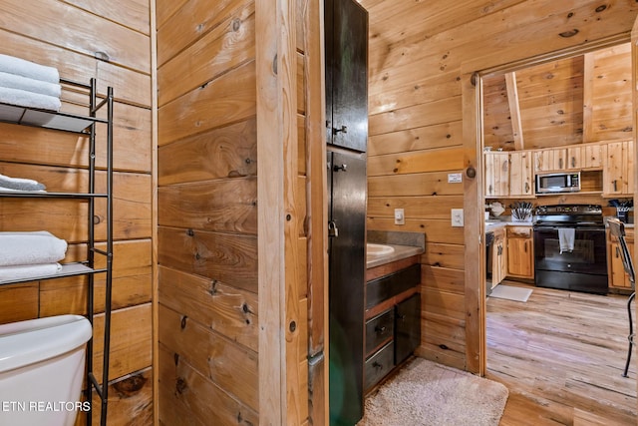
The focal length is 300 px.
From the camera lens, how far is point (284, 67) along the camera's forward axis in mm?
736

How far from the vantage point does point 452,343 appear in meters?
2.27

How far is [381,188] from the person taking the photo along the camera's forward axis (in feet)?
8.69

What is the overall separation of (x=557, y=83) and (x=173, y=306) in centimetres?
570

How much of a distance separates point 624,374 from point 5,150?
3692 mm

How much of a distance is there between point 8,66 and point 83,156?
366 millimetres

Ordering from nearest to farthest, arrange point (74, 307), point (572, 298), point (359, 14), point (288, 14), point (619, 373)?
point (288, 14) → point (74, 307) → point (359, 14) → point (619, 373) → point (572, 298)

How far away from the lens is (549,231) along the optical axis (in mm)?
4441

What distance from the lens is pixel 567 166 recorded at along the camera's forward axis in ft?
15.5

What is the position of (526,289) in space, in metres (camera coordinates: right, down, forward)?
(3.05, 1.13, 4.45)

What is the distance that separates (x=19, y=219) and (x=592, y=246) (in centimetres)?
568

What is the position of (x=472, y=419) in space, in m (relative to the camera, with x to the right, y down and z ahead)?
(0.86, 1.16, 1.70)

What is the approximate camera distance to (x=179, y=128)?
3.84 ft

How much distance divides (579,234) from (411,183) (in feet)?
11.1

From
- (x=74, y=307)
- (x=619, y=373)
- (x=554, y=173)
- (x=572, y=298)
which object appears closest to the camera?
(x=74, y=307)

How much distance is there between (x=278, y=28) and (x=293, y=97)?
166mm

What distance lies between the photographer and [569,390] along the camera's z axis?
2.01 meters

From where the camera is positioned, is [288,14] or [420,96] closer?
[288,14]

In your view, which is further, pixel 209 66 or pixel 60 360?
pixel 209 66

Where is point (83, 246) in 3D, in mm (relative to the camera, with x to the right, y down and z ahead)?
(-897, 129, 1152)

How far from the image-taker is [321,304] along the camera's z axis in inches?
33.4

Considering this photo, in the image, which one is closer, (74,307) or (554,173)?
(74,307)

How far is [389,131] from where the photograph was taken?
260 cm
